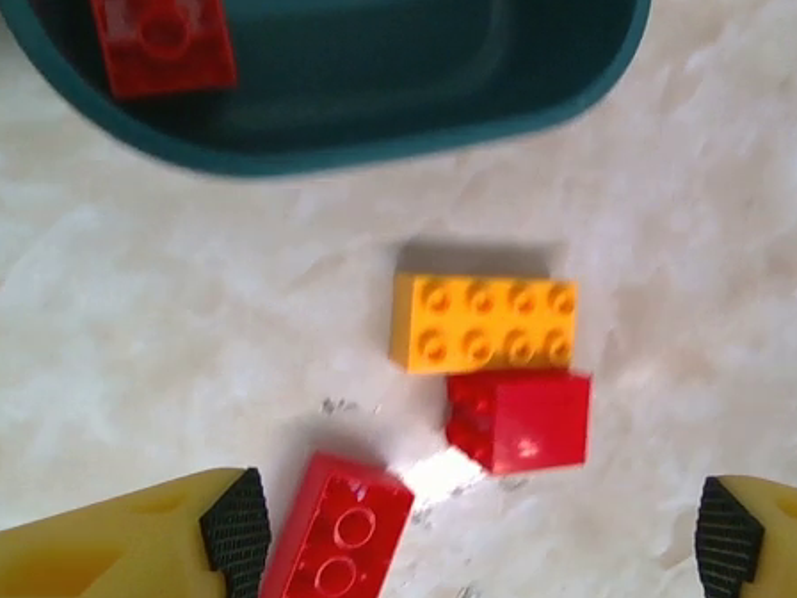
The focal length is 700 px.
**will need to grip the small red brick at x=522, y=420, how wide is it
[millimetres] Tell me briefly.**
34 mm or so.

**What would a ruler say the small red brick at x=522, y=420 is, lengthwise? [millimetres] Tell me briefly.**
50 mm end to end.

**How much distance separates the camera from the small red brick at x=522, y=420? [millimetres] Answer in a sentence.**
It's 233 mm away.

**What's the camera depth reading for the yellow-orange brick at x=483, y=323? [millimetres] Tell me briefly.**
Maybe 237 mm.

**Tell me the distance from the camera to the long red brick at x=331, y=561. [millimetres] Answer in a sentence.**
Its depth is about 216 mm.

